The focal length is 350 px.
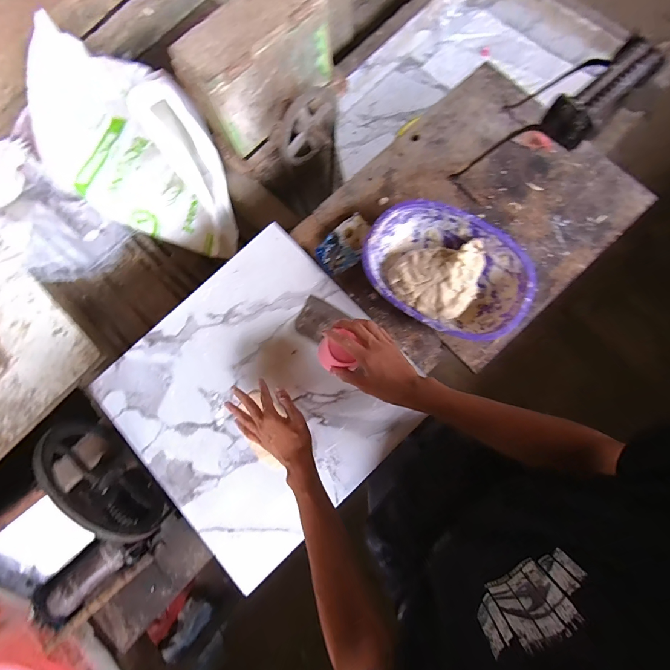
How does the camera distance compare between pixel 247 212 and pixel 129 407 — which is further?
pixel 247 212

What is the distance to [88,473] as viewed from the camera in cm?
65.8

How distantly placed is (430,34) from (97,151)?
1.706 metres

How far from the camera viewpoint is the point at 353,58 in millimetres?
1624

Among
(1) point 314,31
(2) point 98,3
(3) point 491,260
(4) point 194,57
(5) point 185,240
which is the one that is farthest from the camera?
(2) point 98,3

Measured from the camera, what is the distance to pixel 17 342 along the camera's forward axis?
38.64 inches

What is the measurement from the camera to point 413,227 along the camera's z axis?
0.709 meters

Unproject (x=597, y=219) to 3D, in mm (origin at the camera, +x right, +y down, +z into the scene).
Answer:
(539, -238, 694)

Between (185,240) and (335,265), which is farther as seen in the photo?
(185,240)

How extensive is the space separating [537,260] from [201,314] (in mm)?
689

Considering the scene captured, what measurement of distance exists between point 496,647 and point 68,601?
2.458ft

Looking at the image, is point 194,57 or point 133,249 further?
point 133,249

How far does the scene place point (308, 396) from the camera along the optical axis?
66.8cm

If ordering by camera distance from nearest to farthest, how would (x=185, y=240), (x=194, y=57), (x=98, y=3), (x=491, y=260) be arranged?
(x=491, y=260) < (x=194, y=57) < (x=185, y=240) < (x=98, y=3)

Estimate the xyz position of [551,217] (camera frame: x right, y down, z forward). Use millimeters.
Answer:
(454, -245, 713)

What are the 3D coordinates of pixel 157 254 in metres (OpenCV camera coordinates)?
(-0.589, -0.268, 1.194)

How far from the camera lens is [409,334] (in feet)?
2.228

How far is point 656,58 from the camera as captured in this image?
48.6cm

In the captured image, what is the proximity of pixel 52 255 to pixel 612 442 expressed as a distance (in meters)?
1.396

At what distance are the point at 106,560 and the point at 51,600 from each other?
0.368ft

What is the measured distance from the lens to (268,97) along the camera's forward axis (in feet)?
2.913

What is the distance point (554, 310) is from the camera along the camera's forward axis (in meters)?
1.691

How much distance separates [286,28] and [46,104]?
2.465 feet
